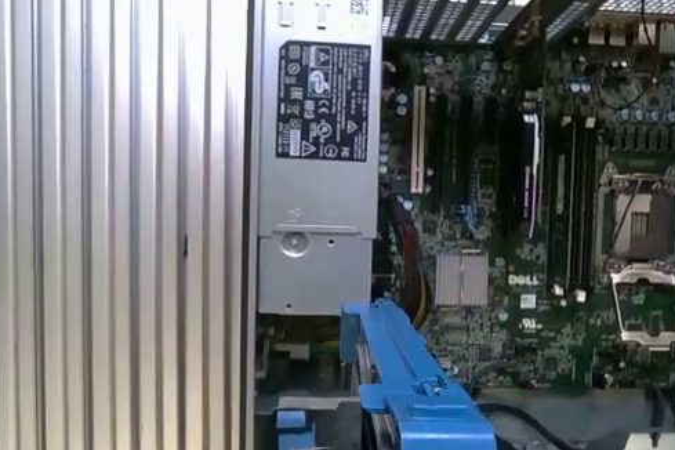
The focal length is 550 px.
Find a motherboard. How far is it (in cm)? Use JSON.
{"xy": [568, 203], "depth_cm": 46.3}
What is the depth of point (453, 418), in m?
0.117
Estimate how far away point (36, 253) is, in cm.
47.0
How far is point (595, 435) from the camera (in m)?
0.493
